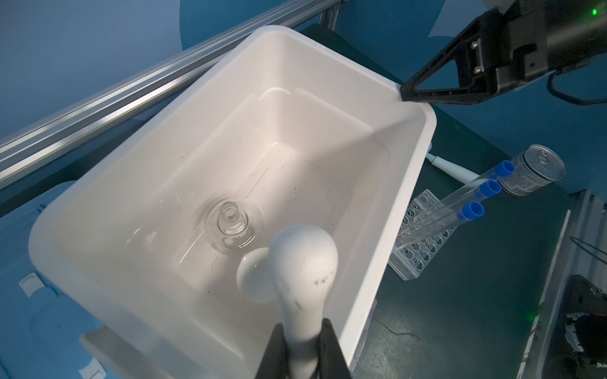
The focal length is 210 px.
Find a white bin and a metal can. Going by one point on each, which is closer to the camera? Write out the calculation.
White bin: pixel (326, 52), depth ≈ 25.6 cm
Metal can: pixel (532, 174), depth ≈ 39.2 cm
Comparison: 25.6 < 39.2
Closer: white bin
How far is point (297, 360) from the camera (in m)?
0.079
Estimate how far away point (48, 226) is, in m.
0.153
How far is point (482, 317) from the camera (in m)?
0.332
